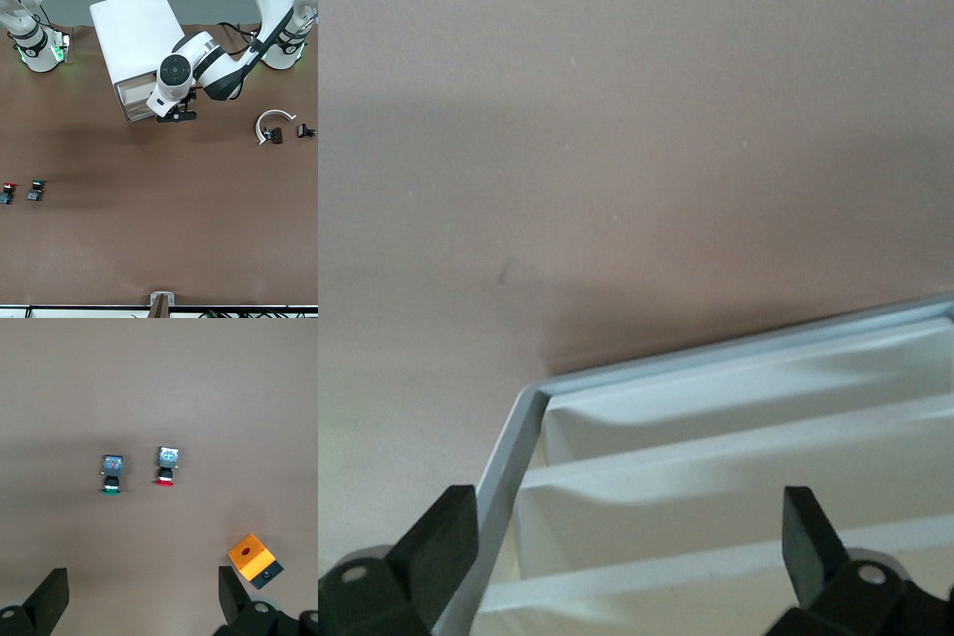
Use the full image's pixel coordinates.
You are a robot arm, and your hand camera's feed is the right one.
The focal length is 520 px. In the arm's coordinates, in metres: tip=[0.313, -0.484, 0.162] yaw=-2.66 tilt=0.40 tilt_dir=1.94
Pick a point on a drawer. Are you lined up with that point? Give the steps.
Drawer: at (659, 563)
Going straight down, the gripper lands at: (658, 293)
Offset right in the image ~ 0.007 m
Offset up in the image ~ -0.048 m
Image right, in the arm's axes = (cos(yaw), sin(yaw)) = (cos(-2.66), sin(-2.66)) = (-0.886, -0.463)
Image up, in the arm's axes = (-sin(yaw), cos(yaw)) = (0.463, -0.886)
Move = offset right * image right + offset up * image up = 0.007 * (-0.886, -0.463) + (-0.048) * (0.463, -0.886) = (-0.028, 0.039) m
New position = tip + move = (0.313, -0.484) + (-0.028, 0.039) = (0.285, -0.445) m
Distance to move = sqrt((-0.028)**2 + 0.039**2) = 0.048 m
Lined up (within 0.02 m)? 0.048 >= 0.02, so no
